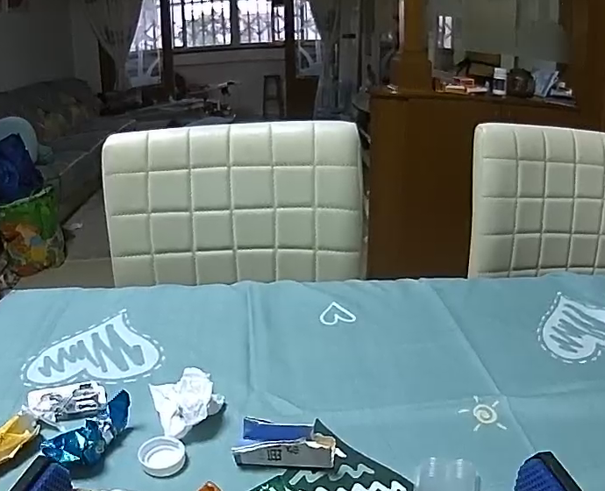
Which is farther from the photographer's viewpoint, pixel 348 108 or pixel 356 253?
pixel 348 108

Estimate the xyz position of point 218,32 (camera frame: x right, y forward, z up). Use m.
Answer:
(-0.885, 5.507, 2.323)

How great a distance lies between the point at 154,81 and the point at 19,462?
5691 mm

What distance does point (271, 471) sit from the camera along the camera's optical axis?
418mm

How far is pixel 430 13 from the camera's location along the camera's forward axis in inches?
95.25

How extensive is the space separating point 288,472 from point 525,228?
2.105 feet

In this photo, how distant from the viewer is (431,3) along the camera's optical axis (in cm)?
238.7

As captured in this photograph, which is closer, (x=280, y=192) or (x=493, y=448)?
(x=493, y=448)

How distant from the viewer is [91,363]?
56.4 centimetres

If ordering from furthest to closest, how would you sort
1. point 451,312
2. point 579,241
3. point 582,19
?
point 582,19
point 579,241
point 451,312

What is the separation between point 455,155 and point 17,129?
7.448 feet

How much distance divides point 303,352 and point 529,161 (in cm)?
53.6

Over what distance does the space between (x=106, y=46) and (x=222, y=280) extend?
5.571m

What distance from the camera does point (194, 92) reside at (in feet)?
18.316

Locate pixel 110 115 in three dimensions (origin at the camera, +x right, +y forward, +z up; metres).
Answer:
(-2.019, 5.417, 1.430)

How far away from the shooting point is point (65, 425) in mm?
465

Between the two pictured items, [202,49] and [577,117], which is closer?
[577,117]

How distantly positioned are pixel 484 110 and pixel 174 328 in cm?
176.3

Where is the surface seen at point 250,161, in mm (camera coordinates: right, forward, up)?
(-77, 804, 126)

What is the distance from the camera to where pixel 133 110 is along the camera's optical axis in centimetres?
529.3

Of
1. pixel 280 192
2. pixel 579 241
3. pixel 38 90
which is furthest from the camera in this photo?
pixel 38 90

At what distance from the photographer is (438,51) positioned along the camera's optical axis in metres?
2.450

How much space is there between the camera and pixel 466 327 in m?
0.626
